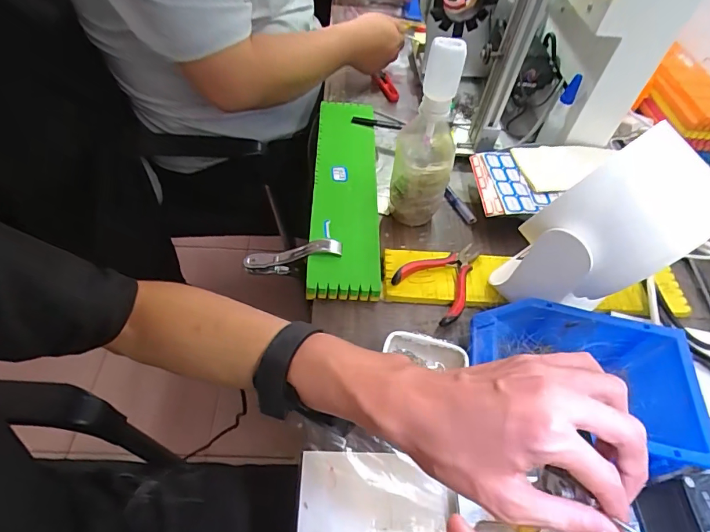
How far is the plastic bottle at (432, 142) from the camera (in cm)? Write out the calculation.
Opposite edges: (441, 36), (414, 226)
Real span across the line of sight ≈ 21.4 cm
Apparent span = sqrt((441 - 414)^2 + (226 - 36)^2) = 192 px
Focal length ≈ 440 px
Distance = focal length * real span / apparent span = 440 * 21.4 / 192 = 49.0 cm
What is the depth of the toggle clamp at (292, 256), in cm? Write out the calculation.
Opposite edges: (245, 269), (342, 249)
Real span across the line of sight ≈ 11.6 cm
Apparent span = sqrt((342 - 245)^2 + (269 - 249)^2) = 99 px
Distance = focal length * real span / apparent span = 440 * 11.6 / 99 = 51.6 cm
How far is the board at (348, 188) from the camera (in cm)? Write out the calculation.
Opposite edges: (344, 102), (343, 299)
Real span across the line of sight ≈ 25.9 cm
Apparent span = sqrt((344 - 343)^2 + (299 - 102)^2) = 197 px
Distance = focal length * real span / apparent span = 440 * 25.9 / 197 = 57.8 cm
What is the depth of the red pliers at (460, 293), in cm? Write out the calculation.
Opposite edges: (390, 283), (478, 252)
Real span across the line of sight ≈ 10.5 cm
Apparent span = sqrt((478 - 390)^2 + (283 - 252)^2) = 93 px
Distance = focal length * real span / apparent span = 440 * 10.5 / 93 = 49.7 cm
